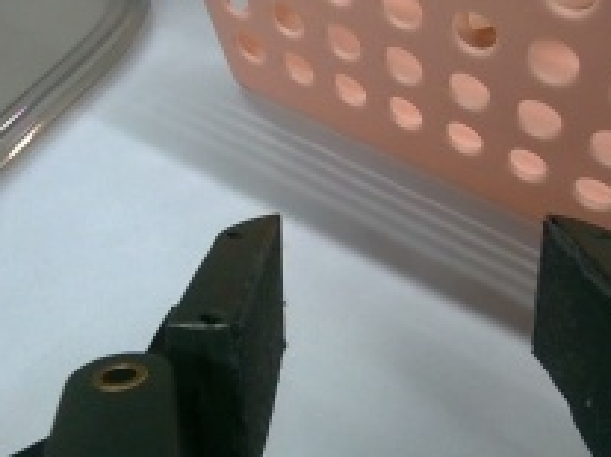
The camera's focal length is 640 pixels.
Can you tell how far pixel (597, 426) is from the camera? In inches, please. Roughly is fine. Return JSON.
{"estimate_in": 3}
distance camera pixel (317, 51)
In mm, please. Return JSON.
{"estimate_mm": 146}
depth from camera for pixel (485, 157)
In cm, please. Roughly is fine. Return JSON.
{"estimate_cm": 14}
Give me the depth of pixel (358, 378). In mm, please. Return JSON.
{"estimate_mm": 137}
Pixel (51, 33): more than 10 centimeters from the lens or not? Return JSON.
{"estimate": true}
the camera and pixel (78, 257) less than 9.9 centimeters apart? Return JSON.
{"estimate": false}
